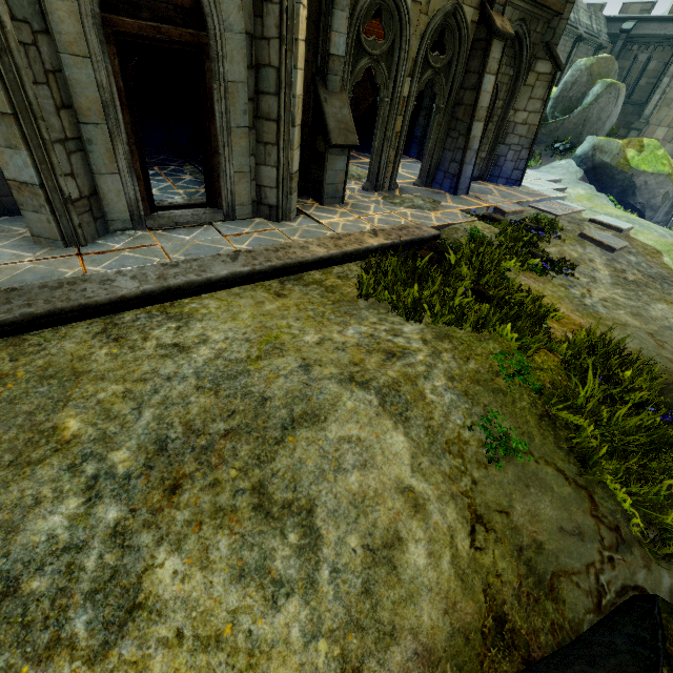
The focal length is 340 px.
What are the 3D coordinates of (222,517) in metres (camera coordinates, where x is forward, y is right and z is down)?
(2.53, -0.86, 1.36)

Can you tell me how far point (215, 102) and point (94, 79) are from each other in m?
1.67

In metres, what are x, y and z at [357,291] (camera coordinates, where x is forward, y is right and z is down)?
(5.24, 0.32, -0.70)

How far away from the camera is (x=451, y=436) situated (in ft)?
9.95

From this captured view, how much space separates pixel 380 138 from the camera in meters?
9.05

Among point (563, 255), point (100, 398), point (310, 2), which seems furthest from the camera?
point (563, 255)

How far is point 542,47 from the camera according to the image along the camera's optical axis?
34.5 feet

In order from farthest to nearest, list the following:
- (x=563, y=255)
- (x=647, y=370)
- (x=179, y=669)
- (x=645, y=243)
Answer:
(x=645, y=243), (x=563, y=255), (x=647, y=370), (x=179, y=669)

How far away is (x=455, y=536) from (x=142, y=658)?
2246 mm

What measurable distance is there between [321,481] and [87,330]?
10.9 ft

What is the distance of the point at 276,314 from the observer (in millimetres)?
4465

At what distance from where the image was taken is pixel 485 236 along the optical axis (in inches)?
317

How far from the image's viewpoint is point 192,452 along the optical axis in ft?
9.25

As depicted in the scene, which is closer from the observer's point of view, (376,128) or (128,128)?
(128,128)

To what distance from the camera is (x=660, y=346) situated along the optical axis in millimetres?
5812

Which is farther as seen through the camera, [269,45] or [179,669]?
[269,45]

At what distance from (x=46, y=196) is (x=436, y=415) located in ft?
19.1

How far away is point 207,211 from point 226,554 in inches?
234

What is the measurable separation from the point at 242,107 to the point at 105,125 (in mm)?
2155

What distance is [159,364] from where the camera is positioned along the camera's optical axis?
3.53m

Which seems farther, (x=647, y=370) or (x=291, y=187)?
(x=291, y=187)

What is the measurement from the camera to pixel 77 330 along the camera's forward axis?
3957 mm

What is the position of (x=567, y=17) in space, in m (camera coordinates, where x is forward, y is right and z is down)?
(10.06, 6.90, -9.54)
